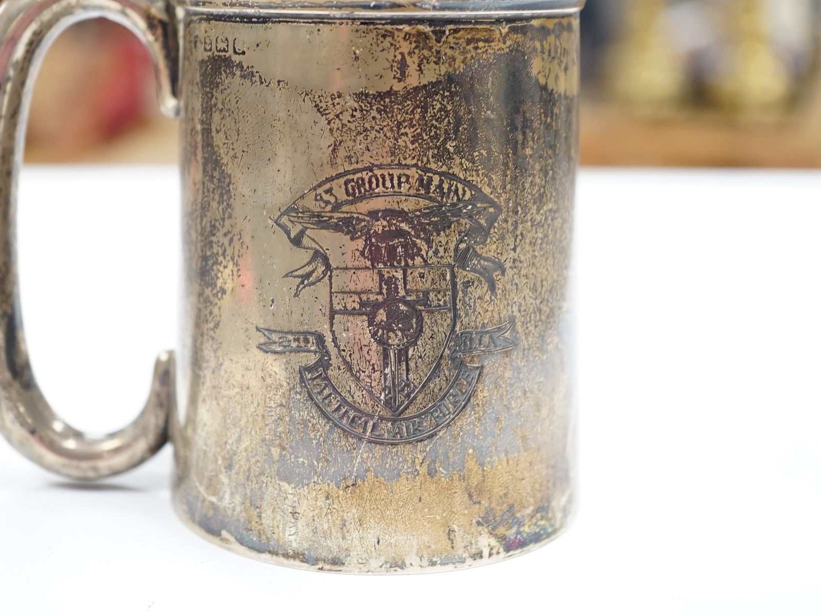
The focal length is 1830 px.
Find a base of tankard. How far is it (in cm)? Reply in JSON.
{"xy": [365, 566], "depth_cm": 36.4}
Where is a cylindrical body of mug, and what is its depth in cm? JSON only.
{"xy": [322, 248], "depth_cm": 35.4}
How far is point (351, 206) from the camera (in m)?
0.352
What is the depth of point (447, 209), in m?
0.353
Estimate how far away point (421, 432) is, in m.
0.360
